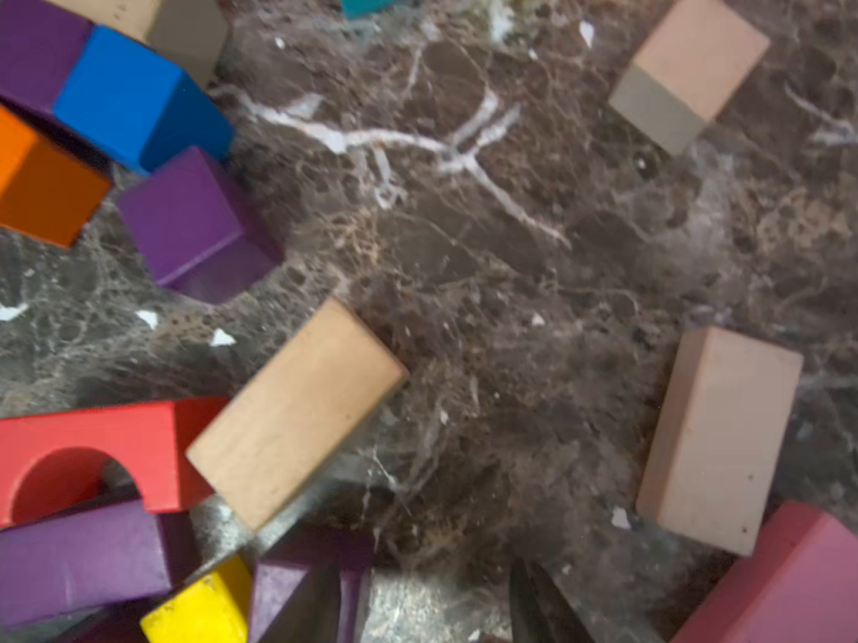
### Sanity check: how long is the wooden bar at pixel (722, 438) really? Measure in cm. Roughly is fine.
6 cm

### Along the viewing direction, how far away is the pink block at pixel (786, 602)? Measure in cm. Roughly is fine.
12 cm

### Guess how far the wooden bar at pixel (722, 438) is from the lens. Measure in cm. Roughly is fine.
12 cm

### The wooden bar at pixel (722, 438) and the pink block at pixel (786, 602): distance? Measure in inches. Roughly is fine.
2 in

